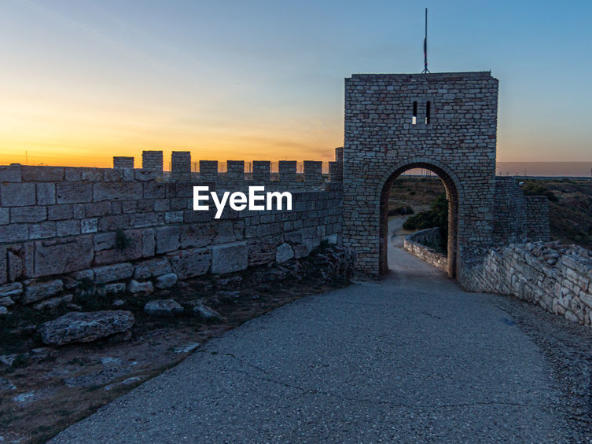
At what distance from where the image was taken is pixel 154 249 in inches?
282

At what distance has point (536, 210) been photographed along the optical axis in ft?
56.4

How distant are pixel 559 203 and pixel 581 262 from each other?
113 feet

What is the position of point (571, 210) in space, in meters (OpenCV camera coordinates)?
(23.76, -0.98, 34.81)

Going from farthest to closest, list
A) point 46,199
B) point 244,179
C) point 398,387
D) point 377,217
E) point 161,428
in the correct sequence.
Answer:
point 377,217 > point 244,179 > point 46,199 > point 398,387 > point 161,428

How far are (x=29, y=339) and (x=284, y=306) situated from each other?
3676 millimetres

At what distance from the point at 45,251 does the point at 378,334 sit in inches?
181

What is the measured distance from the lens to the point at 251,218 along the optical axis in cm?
881

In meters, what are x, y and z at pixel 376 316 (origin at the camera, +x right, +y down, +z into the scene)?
(1.32, 1.49, 6.73)

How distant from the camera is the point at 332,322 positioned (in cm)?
634

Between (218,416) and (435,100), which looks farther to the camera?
(435,100)

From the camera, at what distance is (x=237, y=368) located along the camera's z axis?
460 centimetres

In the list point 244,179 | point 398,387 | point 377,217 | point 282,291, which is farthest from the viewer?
point 377,217

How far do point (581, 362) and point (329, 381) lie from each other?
2.96 metres

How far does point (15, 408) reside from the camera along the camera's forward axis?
12.6 ft

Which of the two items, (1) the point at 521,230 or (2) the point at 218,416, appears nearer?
(2) the point at 218,416

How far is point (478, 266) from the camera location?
13179 mm

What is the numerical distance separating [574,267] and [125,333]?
22.5ft

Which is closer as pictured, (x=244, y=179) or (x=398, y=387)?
(x=398, y=387)

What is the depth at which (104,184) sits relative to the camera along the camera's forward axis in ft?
21.6

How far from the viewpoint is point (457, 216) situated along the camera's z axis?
15.5m

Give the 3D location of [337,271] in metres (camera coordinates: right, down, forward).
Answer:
(1.09, 1.22, 10.59)

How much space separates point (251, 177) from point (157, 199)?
613cm
